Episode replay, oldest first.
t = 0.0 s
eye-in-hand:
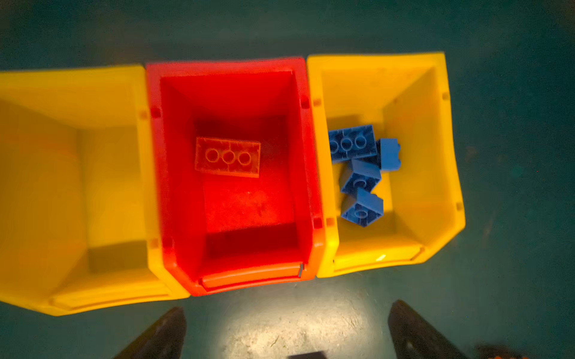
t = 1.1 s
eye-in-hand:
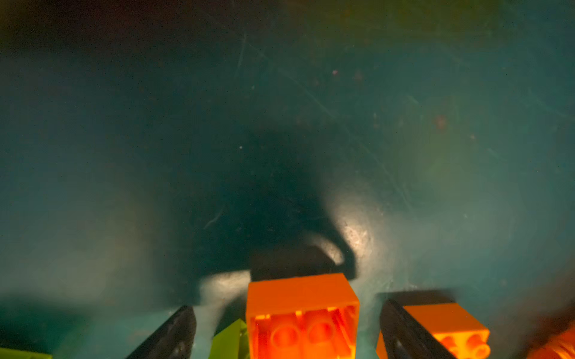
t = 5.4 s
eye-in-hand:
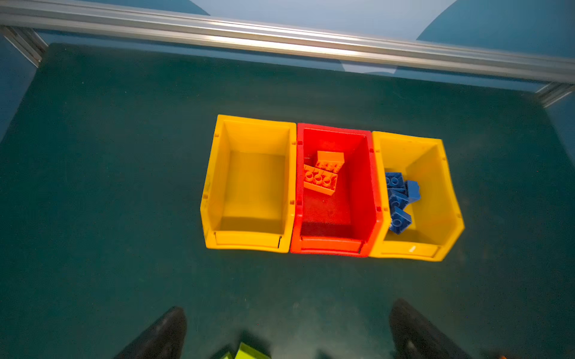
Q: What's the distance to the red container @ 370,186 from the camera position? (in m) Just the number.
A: 0.295
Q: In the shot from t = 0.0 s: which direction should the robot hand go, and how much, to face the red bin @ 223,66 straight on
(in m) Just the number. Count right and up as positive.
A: -0.042, 0.100
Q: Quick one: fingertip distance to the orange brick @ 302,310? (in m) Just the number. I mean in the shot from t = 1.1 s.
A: 0.012
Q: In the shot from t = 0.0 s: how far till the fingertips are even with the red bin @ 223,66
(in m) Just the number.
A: 0.110
